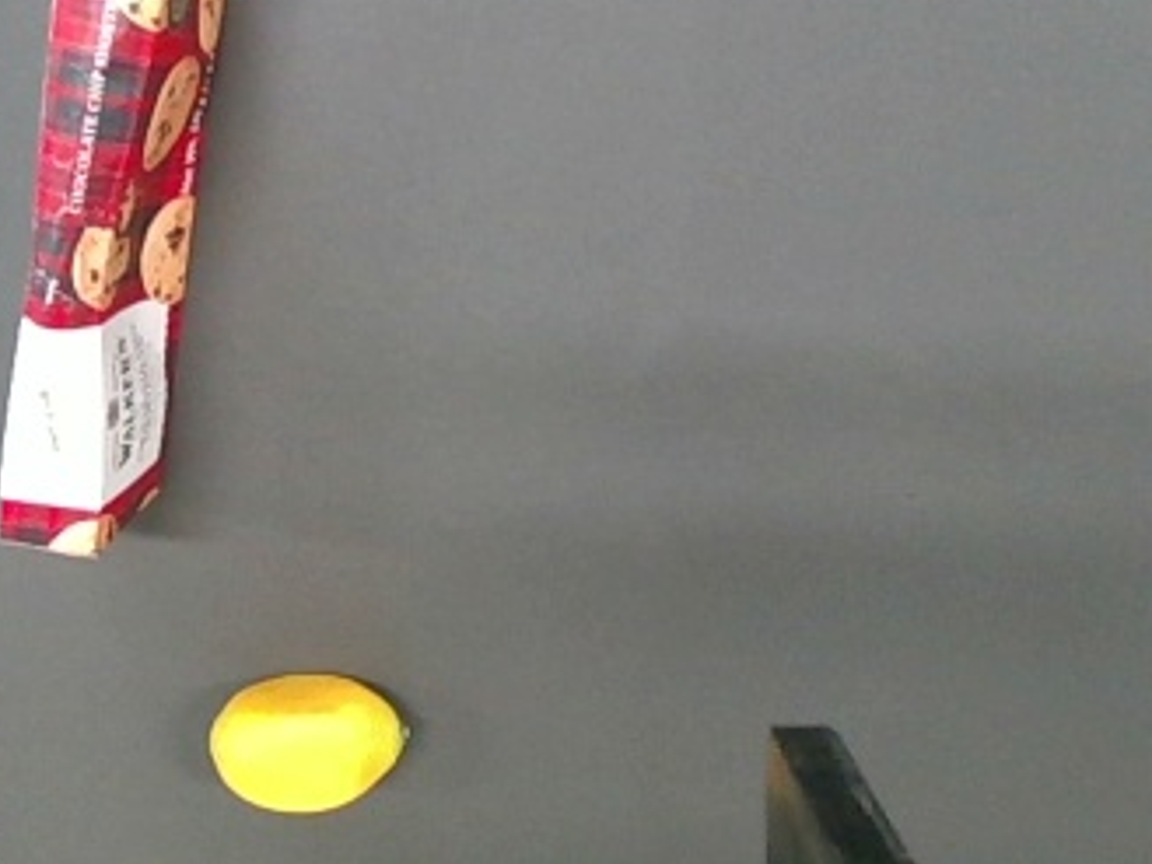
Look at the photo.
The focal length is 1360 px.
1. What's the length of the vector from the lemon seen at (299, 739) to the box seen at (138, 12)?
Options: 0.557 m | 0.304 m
0.304 m
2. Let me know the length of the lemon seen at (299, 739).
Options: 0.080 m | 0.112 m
0.080 m
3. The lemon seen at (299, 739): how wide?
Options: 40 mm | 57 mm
57 mm
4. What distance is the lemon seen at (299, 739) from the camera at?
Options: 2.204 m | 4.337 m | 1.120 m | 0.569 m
0.569 m
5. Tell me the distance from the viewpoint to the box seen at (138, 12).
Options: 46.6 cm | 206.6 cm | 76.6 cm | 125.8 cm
46.6 cm
